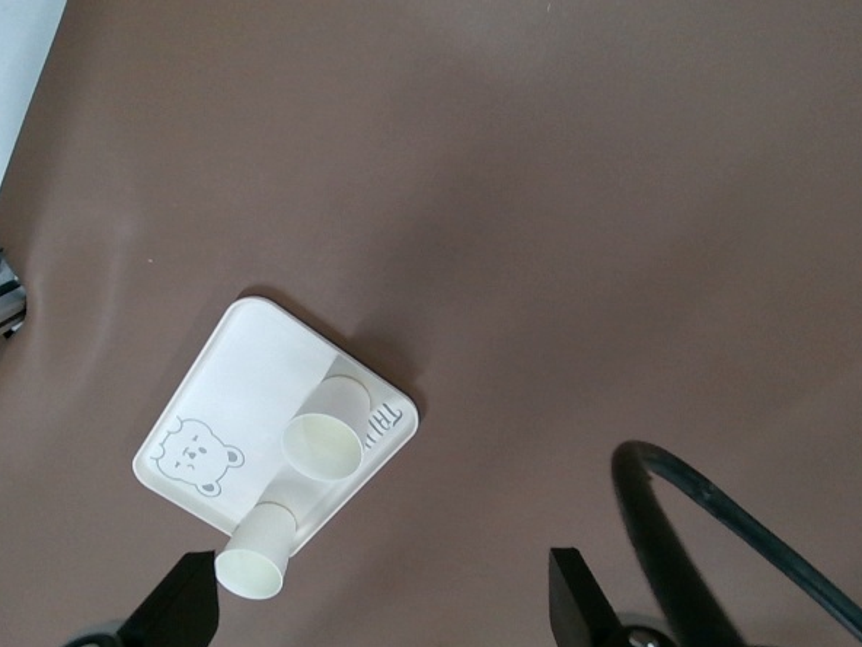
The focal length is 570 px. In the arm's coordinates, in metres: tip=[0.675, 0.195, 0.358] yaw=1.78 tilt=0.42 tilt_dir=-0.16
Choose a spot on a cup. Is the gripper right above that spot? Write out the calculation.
Cup: at (323, 437)
Spot straight below the gripper: (469, 219)
Offset right in the image ≈ -0.118 m
Offset up in the image ≈ -0.178 m
Image right, in the arm's axes = (cos(yaw), sin(yaw)) = (cos(1.78), sin(1.78)) = (-0.208, 0.978)
Image up, in the arm's axes = (-sin(yaw), cos(yaw)) = (-0.978, -0.208)
Move = offset right · image right + offset up · image up = -0.118 · (-0.208, 0.978) + (-0.178) · (-0.978, -0.208) = (0.199, -0.078) m
Goal = tip + move = (0.675, 0.195) + (0.199, -0.078) = (0.874, 0.117) m
Distance to move = √(0.199² + (-0.078)²) = 0.214 m
Lined up (within 0.02 m)? 0.214 ≥ 0.02, so no
